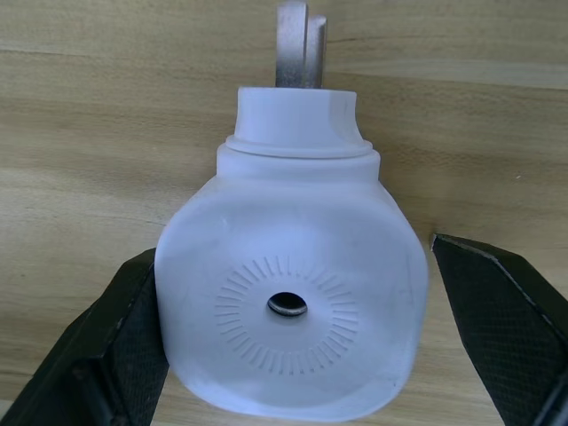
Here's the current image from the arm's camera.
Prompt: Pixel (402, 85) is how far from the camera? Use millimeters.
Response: About 90 mm.

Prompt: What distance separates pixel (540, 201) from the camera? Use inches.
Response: About 3.9 in.

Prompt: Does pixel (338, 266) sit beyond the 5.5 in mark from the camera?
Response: No.

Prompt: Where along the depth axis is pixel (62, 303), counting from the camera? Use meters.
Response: About 0.124 m.

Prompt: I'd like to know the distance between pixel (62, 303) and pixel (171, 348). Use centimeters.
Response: About 7.4 cm.

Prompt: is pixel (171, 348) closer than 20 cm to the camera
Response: Yes.

